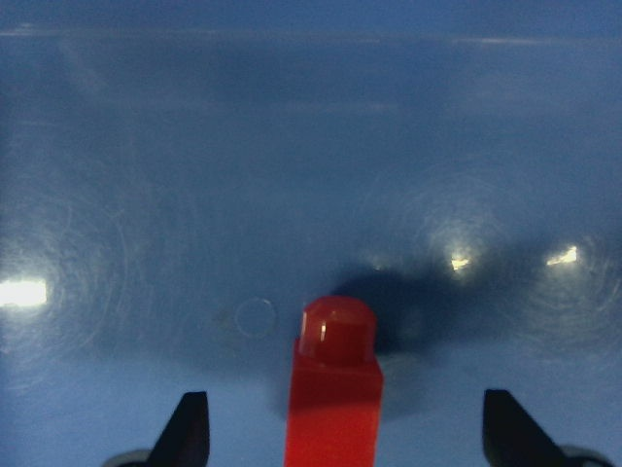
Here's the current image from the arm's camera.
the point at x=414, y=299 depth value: 18cm
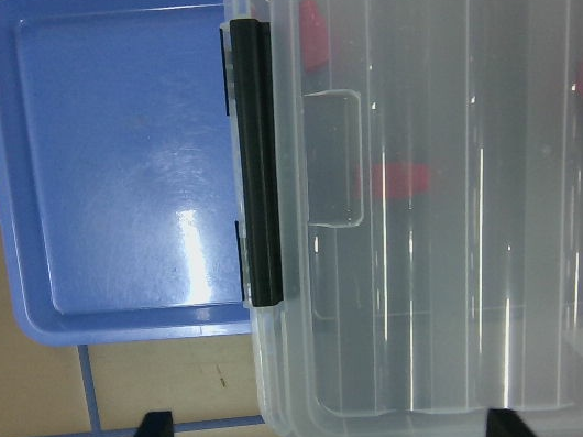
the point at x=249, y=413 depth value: 52cm
